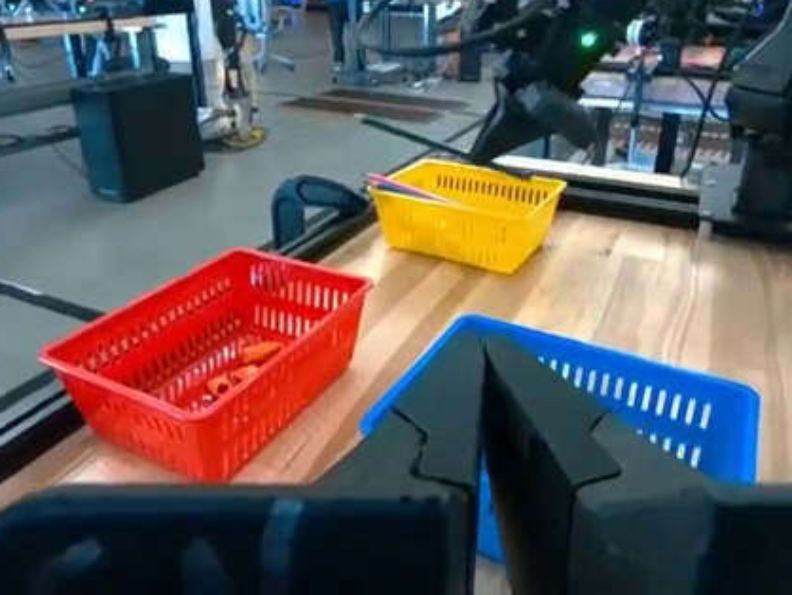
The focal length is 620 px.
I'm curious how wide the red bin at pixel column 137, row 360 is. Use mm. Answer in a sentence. For the red bin at pixel column 137, row 360, the width is 167 mm.
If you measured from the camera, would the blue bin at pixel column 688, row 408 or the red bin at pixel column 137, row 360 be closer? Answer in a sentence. Looking at the blue bin at pixel column 688, row 408 and the red bin at pixel column 137, row 360, the camera sits closer to the blue bin.
